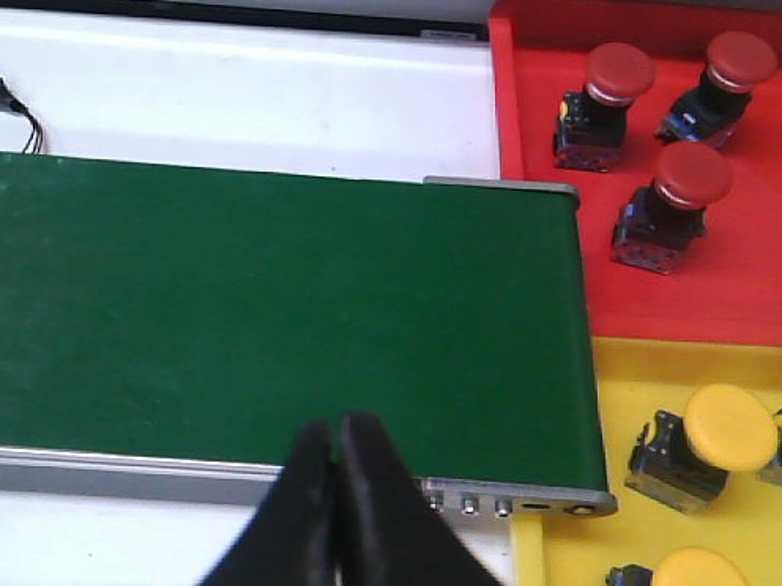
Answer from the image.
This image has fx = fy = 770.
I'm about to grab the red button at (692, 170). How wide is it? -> I'd estimate 4 centimeters.
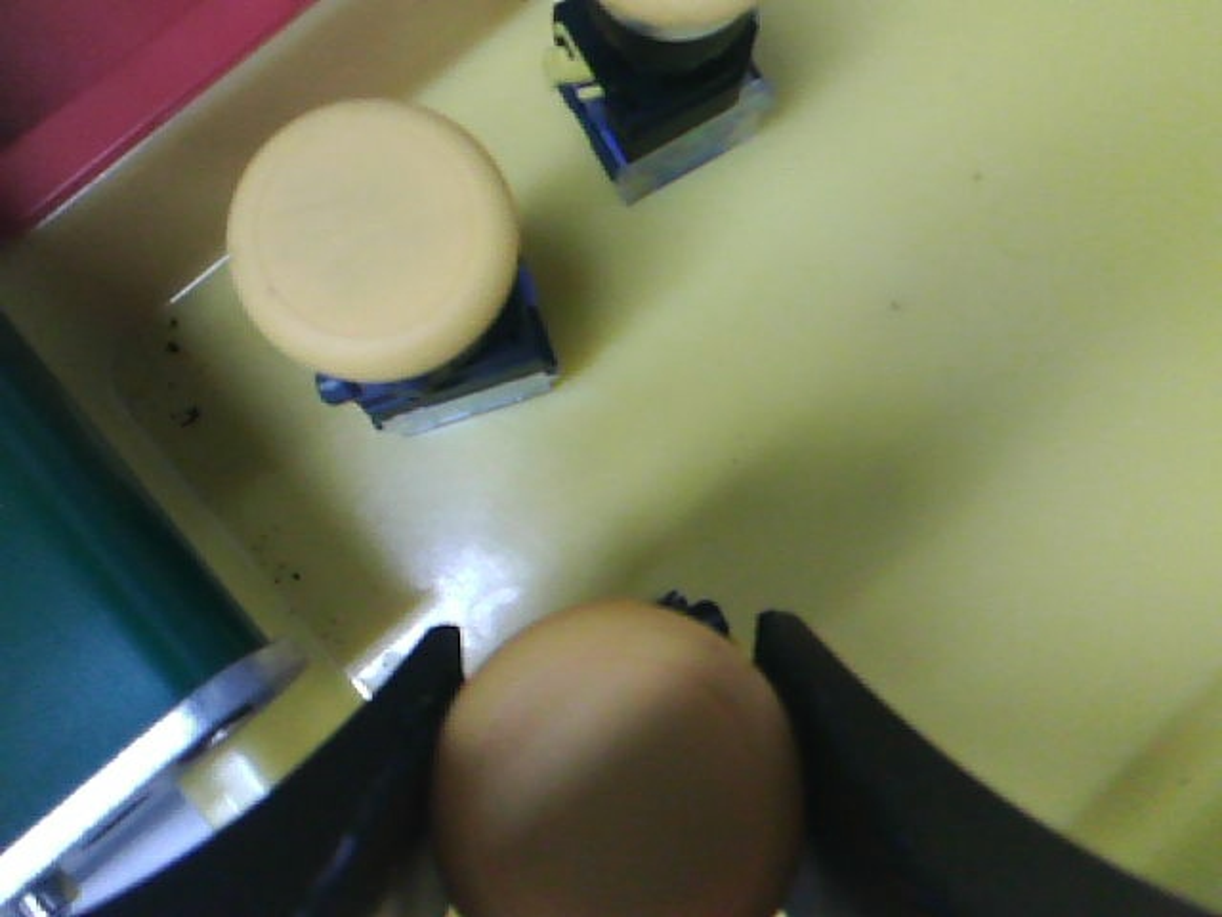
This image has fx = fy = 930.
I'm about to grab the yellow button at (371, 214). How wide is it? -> I'd estimate 4 centimeters.
